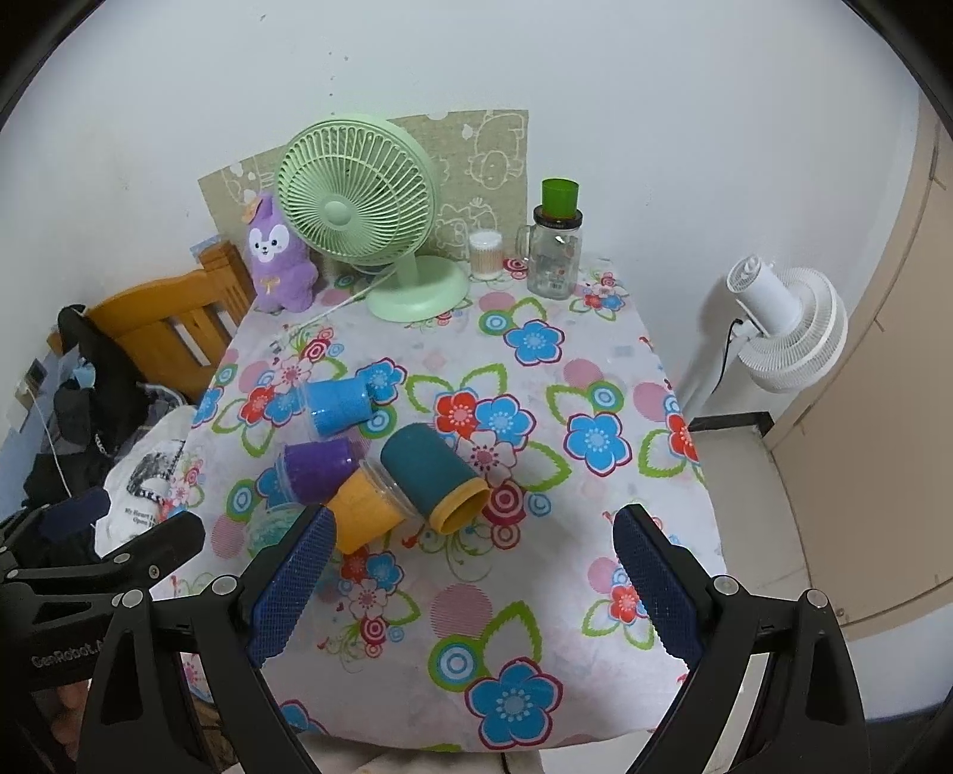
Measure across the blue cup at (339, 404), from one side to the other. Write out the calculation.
Actual span ~ 5.9 cm
Opposite edges: (332, 380), (346, 428)
Span in pixels = sqrt((346 - 332)**2 + (428 - 380)**2) = 50 px
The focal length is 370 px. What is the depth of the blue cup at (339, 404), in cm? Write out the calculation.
Depth = focal length * actual span / span in pixels = 370 * 5.9 / 50 = 43.7 cm
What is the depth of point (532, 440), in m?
0.41
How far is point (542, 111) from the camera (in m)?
0.43
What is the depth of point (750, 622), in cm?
5.1
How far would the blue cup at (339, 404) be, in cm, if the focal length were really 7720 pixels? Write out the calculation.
Depth = focal length * actual span / span in pixels = 7720 * 5.9 / 50 = 911.0 cm
